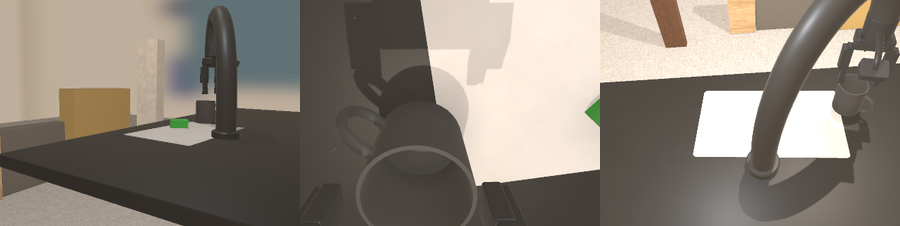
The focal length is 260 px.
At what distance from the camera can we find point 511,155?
282 millimetres

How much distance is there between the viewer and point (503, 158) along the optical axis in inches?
11.11

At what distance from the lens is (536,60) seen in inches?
9.83

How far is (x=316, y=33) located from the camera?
227 mm

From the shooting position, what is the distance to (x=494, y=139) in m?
0.274

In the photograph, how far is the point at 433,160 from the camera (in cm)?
27.2

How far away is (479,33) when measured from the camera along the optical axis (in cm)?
23.8

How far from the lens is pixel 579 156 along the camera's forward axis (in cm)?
28.8
